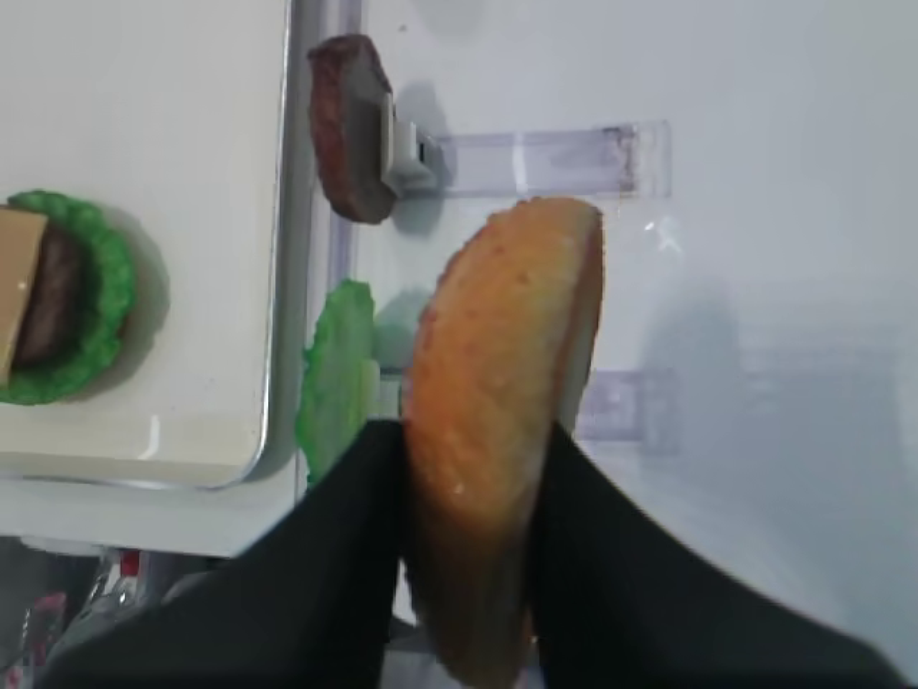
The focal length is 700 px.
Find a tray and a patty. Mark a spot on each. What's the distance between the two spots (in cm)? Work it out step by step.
Tray: pixel (145, 111), depth: about 41.6 cm
Patty: pixel (52, 315), depth: about 36.1 cm
Gap in the image plane: about 12.3 cm
Depth gap = 41.6 - 36.1 = 5.5 cm
Straight-line distance = sqrt(gap in the image plane^2 + depth gap^2) = sqrt(12.3^2 + 5.5^2) = 13.5 cm
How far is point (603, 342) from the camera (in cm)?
34.9
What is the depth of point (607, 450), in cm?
34.3
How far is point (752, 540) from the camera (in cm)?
32.5
